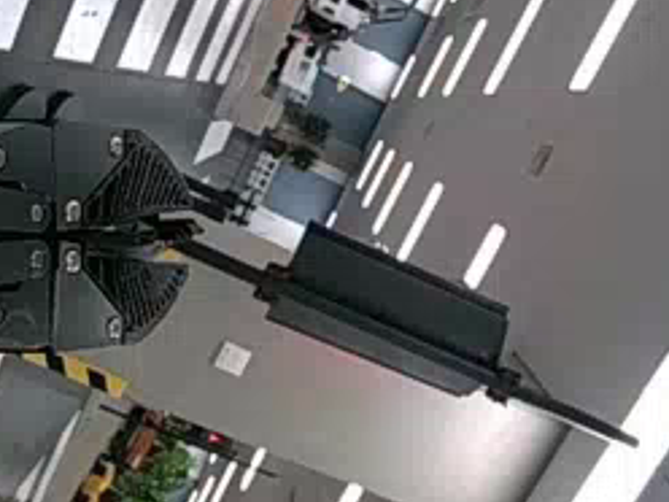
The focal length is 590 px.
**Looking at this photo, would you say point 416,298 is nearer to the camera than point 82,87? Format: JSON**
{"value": true}

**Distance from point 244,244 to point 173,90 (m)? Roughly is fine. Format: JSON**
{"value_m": 2.2}

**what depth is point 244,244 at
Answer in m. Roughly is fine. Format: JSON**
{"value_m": 2.6}

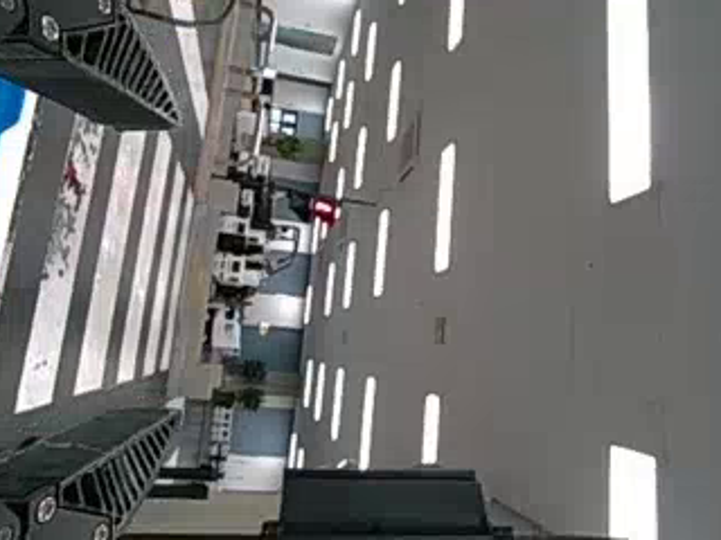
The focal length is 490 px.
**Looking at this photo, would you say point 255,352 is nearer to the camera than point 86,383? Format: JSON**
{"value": false}

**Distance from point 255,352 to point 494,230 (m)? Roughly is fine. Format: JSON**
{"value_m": 9.3}

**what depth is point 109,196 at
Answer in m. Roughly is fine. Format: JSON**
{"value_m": 3.1}

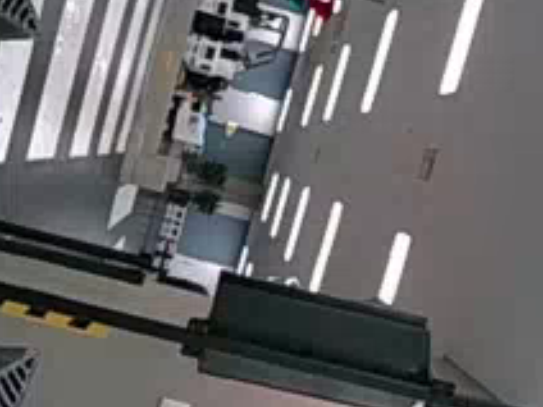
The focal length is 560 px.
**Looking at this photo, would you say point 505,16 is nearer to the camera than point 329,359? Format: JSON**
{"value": false}

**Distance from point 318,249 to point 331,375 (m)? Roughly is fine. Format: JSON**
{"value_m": 5.3}

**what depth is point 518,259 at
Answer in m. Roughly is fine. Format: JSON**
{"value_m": 2.9}

